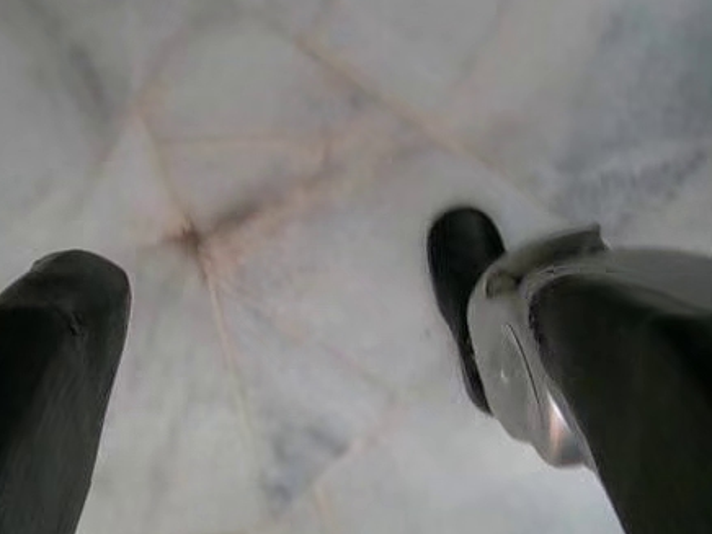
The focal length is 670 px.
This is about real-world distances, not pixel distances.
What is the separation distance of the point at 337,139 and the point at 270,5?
142 millimetres

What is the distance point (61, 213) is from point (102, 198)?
0.159 feet

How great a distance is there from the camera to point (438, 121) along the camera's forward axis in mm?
614

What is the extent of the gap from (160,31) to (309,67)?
0.498 ft

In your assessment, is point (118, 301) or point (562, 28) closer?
point (118, 301)

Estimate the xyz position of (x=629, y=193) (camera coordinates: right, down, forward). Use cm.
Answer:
(24.5, -6.7, 61.7)

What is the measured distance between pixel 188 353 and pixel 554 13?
474 mm

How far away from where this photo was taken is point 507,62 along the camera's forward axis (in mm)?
605

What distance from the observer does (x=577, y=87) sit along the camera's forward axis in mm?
603

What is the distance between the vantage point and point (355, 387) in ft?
2.15

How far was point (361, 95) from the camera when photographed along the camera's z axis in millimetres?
616

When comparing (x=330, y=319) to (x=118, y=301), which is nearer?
(x=118, y=301)

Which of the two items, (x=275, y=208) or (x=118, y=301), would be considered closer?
(x=118, y=301)

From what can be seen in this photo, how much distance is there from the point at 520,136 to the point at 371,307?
0.692 feet

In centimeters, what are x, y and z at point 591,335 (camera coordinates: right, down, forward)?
(3.1, 0.9, 9.1)

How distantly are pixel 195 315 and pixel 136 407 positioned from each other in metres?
0.12

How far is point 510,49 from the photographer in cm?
60.3

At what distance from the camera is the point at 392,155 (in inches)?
24.61

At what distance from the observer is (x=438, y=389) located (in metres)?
0.64

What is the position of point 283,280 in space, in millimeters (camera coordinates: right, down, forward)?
(-73, 12, 652)

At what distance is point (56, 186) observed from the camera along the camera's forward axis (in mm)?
651
